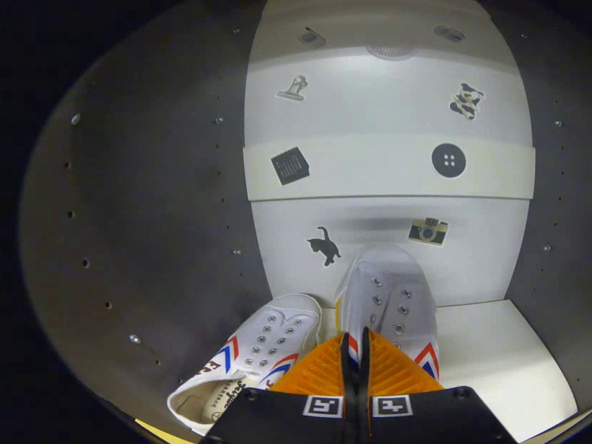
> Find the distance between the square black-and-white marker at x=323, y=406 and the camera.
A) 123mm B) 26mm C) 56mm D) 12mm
C)
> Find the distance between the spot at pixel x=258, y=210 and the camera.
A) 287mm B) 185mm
A)
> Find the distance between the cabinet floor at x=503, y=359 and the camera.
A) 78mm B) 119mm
B)
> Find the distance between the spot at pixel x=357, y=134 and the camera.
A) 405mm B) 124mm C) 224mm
C)
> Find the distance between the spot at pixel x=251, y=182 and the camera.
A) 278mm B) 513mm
A)
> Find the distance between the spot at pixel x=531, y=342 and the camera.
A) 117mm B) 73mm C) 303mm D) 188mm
A)
